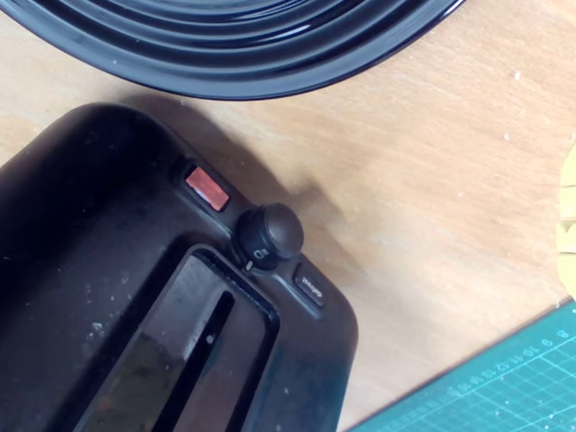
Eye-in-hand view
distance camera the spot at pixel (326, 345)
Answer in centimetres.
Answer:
29 centimetres.
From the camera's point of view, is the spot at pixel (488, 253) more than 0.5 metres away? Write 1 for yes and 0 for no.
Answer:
0
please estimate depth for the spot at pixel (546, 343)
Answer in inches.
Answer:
13 inches.
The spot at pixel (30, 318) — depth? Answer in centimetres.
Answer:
19 centimetres.
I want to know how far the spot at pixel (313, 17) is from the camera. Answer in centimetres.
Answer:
23 centimetres.
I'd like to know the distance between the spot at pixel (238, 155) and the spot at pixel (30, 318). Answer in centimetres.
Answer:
17 centimetres.
